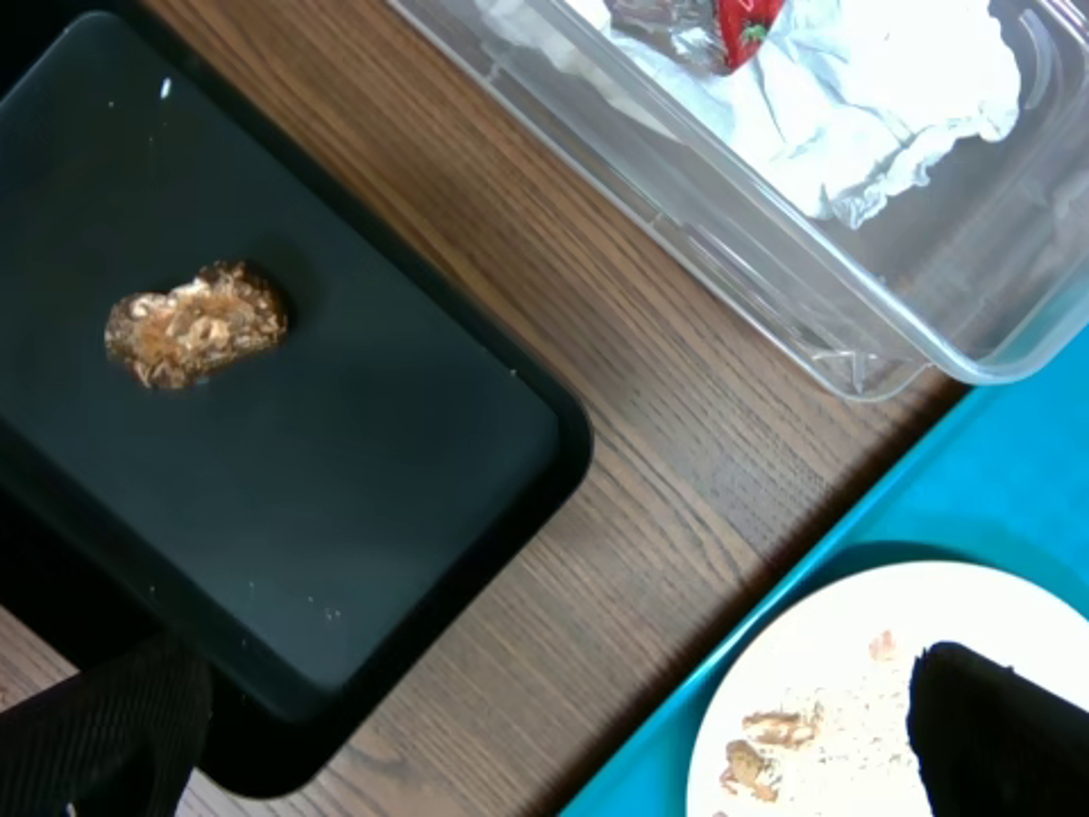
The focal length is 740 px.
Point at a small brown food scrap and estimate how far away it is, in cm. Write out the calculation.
Pixel: (184, 332)
Edges: (115, 357), (278, 295)
Size in pixels = sqrt((278 - 115)**2 + (357 - 295)**2) = 174 px
Real size ~ 6.5 cm
Depth = focal length * real size / size in pixels = 740 * 6.5 / 174 = 27.6 cm
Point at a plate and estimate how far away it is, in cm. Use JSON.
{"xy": [820, 672], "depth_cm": 29.6}
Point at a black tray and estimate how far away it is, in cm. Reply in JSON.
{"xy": [280, 511], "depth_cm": 29.4}
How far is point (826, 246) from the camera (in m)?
0.195
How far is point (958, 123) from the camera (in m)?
0.281
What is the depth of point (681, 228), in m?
0.294
